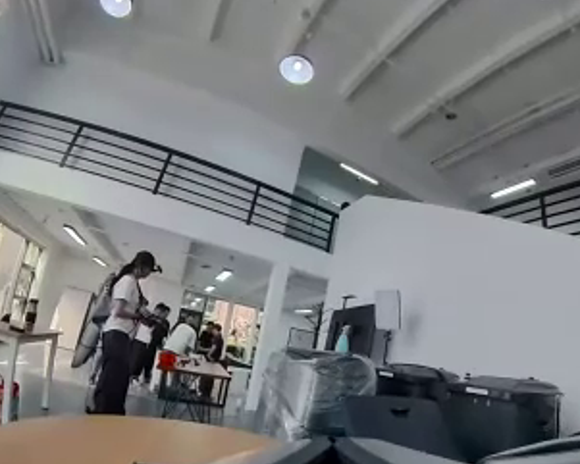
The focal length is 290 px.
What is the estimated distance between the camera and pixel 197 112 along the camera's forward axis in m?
4.970

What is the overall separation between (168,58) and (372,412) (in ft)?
20.055

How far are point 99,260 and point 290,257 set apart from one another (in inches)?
197.32

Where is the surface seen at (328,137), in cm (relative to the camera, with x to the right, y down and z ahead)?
(73.6, -191.3, 587.8)

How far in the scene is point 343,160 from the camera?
19.614 feet

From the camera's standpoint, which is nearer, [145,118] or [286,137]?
[145,118]

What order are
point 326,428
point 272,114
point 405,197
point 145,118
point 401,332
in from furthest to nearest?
1. point 405,197
2. point 272,114
3. point 145,118
4. point 401,332
5. point 326,428

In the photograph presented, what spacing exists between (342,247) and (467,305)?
2.679m

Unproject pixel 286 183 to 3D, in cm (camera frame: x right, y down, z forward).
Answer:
(-7.5, -86.1, 530.3)

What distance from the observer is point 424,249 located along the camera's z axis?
2.952 metres

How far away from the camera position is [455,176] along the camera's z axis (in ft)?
22.827

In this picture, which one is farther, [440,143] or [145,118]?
[440,143]

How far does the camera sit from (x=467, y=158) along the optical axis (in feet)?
20.779

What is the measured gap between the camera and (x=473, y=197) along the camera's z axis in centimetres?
714.0

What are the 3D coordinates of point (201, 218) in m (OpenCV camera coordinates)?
(-1.328, -0.222, 4.433)

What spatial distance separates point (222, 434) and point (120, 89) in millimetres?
5437

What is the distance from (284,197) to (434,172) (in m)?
4.203

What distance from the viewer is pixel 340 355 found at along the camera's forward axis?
1410 millimetres

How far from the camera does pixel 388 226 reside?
12.373 feet

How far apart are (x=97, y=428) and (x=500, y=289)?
102.61 inches

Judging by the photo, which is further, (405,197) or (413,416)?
(405,197)

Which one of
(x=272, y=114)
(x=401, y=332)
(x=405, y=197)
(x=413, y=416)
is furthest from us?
(x=405, y=197)

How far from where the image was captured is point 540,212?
3353mm
